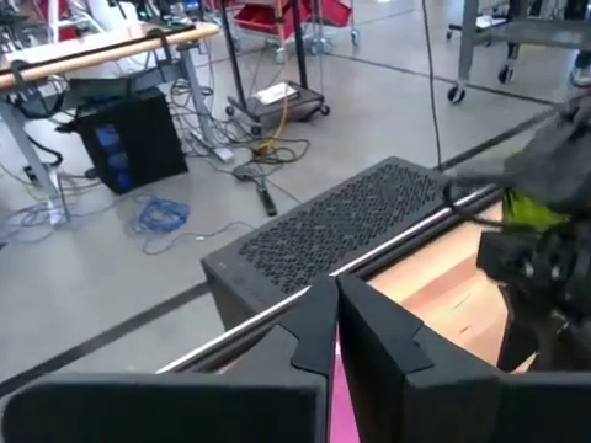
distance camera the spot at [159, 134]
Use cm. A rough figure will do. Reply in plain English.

The camera sees the spot at [159, 134] at a depth of 236 centimetres.

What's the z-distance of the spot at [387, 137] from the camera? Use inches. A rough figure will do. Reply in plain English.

Along the camera's viewing axis, the spot at [387, 137] is 102 inches out.

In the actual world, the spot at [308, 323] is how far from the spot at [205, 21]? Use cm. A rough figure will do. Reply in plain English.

The distance from the spot at [308, 323] to the spot at [205, 21] is 247 centimetres.

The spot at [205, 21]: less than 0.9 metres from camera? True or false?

false

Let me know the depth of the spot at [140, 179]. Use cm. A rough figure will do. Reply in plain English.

The estimated depth of the spot at [140, 179] from the camera is 244 centimetres.

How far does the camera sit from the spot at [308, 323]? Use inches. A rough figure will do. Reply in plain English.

Seen from the camera, the spot at [308, 323] lies at a depth of 3 inches.

